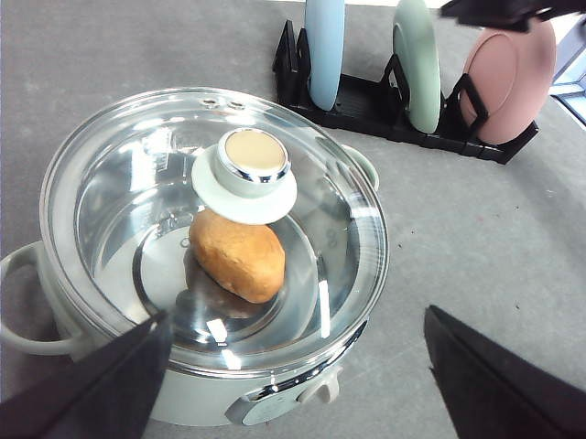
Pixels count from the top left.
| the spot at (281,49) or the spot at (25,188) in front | the spot at (25,188) |
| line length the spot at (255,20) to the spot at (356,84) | 21.8 cm |
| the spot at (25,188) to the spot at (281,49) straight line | 39.4 cm |
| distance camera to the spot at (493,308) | 51.6 cm |
